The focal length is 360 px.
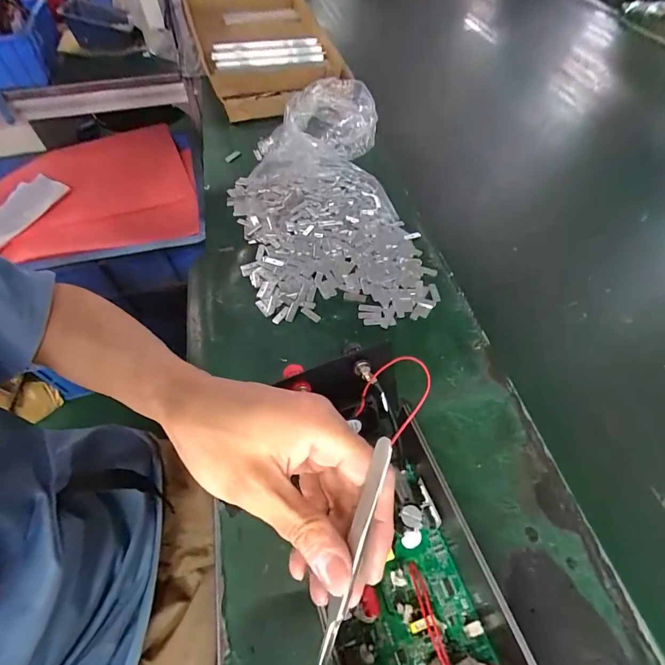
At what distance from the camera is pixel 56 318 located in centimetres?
29.6

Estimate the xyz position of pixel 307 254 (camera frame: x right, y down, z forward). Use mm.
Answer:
(-30, -95, 442)

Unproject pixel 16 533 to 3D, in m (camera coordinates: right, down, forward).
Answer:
(-0.232, 0.148, 0.268)

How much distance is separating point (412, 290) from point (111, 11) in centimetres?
84.8

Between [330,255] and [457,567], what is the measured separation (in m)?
0.332

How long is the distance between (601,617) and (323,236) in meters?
0.422

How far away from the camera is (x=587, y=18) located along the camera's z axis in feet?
4.411

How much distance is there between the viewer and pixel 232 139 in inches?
23.53

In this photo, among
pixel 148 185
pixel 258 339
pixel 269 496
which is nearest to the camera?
pixel 269 496

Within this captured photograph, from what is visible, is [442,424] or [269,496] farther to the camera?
[442,424]

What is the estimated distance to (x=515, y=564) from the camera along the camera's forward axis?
26.7 centimetres

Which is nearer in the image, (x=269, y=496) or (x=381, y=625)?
(x=269, y=496)

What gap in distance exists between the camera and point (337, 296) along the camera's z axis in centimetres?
41.3

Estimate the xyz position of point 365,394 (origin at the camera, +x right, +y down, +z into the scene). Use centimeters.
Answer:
(2.4, 4.5, 26.4)

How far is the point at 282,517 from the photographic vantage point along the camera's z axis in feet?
0.569

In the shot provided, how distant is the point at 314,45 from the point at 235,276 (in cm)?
44.8

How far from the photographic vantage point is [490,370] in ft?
1.180

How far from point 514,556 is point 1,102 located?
3.344 ft

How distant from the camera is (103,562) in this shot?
1.100 ft

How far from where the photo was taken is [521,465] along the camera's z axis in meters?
0.304

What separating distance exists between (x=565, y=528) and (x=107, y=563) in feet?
1.301

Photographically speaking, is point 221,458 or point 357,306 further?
point 357,306

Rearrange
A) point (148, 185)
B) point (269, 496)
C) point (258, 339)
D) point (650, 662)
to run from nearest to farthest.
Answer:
point (269, 496) < point (650, 662) < point (258, 339) < point (148, 185)
